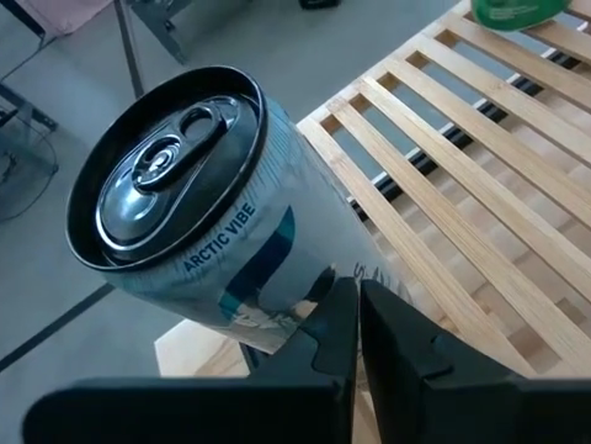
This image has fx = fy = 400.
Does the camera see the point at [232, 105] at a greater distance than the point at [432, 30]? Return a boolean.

False

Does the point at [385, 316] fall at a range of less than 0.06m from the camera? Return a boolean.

False

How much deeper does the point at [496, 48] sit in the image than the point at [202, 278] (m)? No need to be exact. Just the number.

0.18

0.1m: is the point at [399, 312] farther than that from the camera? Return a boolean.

False

